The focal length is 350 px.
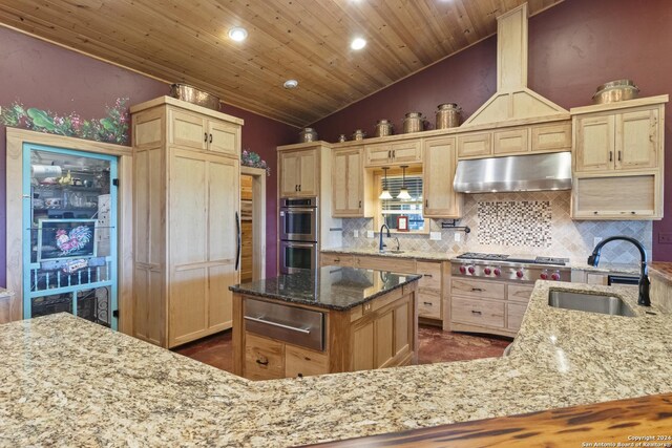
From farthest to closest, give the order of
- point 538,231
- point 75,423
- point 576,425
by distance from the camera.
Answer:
point 538,231 → point 75,423 → point 576,425

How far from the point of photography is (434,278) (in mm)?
4254

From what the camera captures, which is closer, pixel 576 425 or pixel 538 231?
pixel 576 425

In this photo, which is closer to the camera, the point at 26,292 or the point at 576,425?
the point at 576,425

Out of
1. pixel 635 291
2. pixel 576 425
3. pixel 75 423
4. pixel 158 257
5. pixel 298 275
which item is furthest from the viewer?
pixel 158 257

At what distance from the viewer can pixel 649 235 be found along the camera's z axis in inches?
144

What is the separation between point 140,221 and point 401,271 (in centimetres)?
304

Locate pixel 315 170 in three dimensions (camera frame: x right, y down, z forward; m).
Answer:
(-0.30, -0.78, 5.12)

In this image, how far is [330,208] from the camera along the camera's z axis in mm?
5262

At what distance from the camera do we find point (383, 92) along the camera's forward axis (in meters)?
5.22

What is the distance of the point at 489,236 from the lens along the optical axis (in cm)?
446

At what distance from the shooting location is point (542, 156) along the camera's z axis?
12.5 ft

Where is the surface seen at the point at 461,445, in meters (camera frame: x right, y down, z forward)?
(0.20, 0.35, 0.56)

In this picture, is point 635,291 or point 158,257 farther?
point 158,257

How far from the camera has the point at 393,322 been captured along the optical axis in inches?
103

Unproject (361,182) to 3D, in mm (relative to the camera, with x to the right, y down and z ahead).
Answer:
(366, -597, 5008)

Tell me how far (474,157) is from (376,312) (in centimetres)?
268

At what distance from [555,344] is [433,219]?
11.9ft

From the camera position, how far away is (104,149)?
346 centimetres

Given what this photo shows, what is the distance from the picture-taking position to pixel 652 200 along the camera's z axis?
3.39 metres

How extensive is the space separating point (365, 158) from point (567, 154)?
2.38 meters

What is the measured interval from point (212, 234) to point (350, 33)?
265 centimetres

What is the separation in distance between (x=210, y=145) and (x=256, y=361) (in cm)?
244
